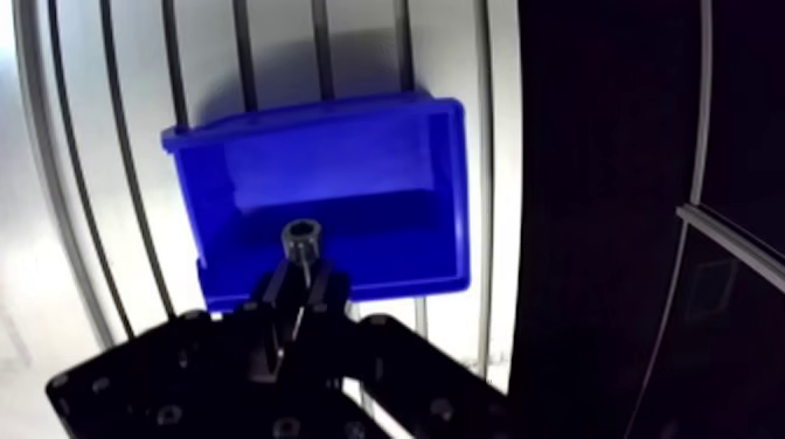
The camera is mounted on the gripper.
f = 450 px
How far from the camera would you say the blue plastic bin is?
Roughly 289 mm.

